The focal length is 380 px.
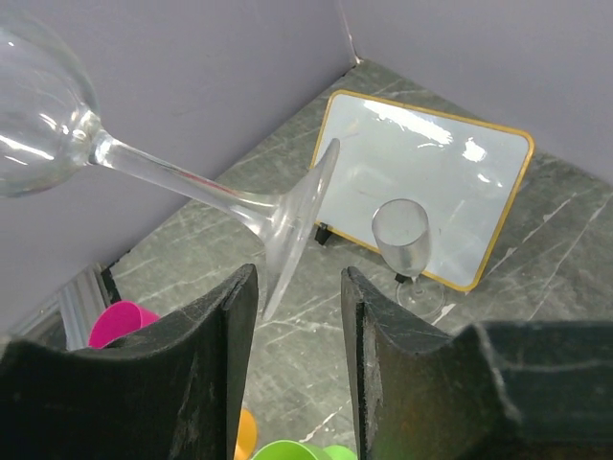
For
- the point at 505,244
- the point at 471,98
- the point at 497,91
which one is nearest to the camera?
the point at 505,244

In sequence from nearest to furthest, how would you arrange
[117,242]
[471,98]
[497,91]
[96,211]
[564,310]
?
[564,310]
[497,91]
[471,98]
[96,211]
[117,242]

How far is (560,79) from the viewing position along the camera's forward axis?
1.539ft

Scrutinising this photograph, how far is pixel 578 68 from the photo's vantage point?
43.9 cm

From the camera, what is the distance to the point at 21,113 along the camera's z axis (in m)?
0.119

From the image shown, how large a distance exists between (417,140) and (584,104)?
20.6cm

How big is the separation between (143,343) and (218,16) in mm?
686

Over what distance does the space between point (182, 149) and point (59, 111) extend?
652 mm

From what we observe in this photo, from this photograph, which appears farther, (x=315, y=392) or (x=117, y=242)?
(x=117, y=242)

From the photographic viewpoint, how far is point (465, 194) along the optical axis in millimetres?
482

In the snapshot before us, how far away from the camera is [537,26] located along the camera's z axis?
44.5 cm

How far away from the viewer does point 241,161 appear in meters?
0.788

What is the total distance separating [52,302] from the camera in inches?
30.13

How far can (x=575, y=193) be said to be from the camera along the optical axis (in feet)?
1.728

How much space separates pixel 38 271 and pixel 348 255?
0.605 metres

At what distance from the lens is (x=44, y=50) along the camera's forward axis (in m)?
0.123

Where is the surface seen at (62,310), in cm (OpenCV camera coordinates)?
(-50.0, 16.7, 74.2)

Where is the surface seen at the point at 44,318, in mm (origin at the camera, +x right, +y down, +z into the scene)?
(-543, 184, 751)

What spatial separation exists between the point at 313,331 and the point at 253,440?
16.6cm

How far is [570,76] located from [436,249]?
0.874 ft

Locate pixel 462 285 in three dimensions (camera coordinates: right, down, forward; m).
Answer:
(0.194, 0.076, 0.491)

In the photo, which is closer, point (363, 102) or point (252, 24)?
point (363, 102)

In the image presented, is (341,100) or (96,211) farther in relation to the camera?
(96,211)
